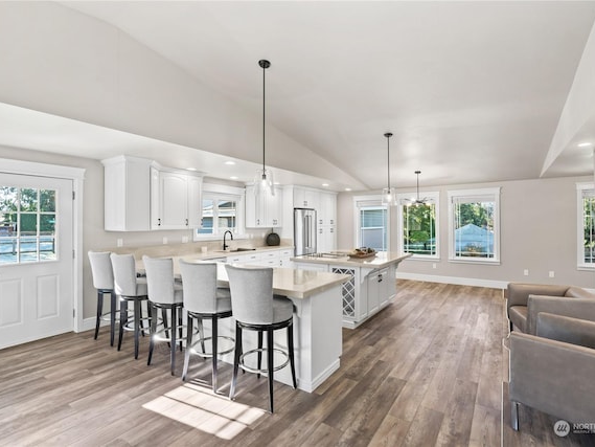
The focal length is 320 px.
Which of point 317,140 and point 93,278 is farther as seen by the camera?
point 317,140

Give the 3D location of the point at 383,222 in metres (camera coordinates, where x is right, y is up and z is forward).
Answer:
(2.16, 0.03, 7.98)

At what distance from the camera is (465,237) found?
275 inches

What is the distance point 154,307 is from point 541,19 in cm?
413

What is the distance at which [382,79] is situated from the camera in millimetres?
3411

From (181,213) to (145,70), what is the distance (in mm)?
2162

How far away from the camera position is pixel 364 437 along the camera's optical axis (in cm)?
205

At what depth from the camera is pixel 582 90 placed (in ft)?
8.82

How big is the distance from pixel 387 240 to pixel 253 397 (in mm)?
6002

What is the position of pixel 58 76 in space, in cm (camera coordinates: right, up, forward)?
(-200, 123, 265)

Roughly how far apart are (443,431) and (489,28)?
120 inches

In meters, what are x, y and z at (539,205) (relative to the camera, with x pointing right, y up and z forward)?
(4.73, 0.35, 6.21)

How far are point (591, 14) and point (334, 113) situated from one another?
2595mm

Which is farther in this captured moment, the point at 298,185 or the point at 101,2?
the point at 298,185

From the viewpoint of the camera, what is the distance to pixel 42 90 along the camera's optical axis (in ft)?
8.40

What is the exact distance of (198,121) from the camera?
3.85 m

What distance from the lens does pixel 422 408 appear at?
2.37 metres

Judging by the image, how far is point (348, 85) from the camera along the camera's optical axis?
360 centimetres

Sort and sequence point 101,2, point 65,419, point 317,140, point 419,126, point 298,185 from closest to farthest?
point 65,419 < point 101,2 < point 419,126 < point 317,140 < point 298,185

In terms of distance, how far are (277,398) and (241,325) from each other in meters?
0.66

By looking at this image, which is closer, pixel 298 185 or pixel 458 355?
pixel 458 355

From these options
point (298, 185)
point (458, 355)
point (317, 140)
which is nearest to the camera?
point (458, 355)

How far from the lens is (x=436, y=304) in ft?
17.6
